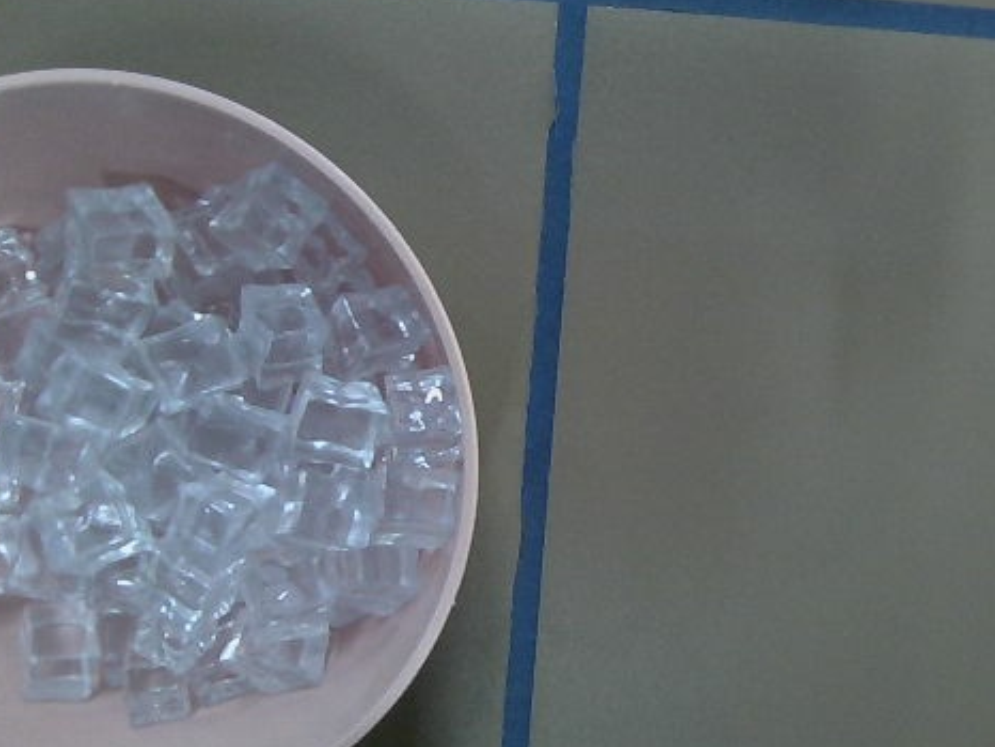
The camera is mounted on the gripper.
The pink bowl @ (39, 133), as compared with the ice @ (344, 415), is found further to the left in the image.
Toward the pink bowl @ (39, 133), the ice must move in the image in this vertical direction: up.
